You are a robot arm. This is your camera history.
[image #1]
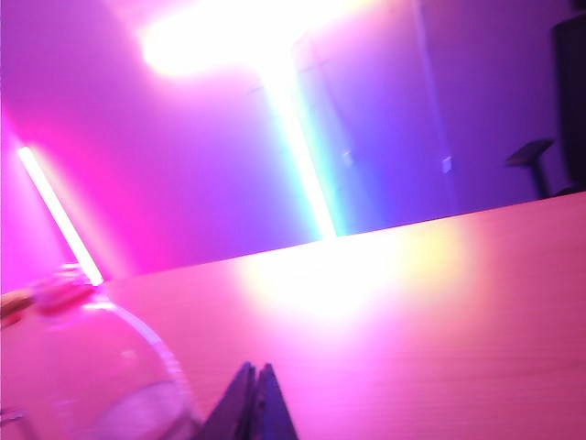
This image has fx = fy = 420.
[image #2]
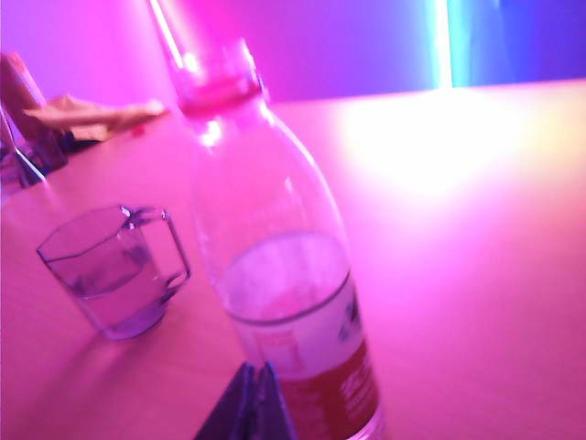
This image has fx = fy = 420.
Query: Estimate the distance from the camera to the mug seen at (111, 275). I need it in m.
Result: 0.34
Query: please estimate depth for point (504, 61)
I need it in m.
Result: 1.66
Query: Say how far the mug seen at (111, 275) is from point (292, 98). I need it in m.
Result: 2.07
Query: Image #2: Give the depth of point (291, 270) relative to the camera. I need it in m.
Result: 0.17
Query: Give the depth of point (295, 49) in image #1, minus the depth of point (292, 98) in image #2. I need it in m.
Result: -0.46
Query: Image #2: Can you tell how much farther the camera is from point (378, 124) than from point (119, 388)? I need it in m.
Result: 0.33
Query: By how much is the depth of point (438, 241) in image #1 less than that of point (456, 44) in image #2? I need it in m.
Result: 1.08
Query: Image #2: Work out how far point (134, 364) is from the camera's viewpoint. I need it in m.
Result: 0.36
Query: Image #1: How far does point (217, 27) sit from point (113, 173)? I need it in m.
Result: 0.97
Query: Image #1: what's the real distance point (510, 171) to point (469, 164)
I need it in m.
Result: 0.16
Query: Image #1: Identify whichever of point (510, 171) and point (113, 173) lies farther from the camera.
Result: point (113, 173)
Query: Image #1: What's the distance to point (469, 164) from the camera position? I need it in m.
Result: 1.75
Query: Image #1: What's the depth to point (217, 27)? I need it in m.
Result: 1.84
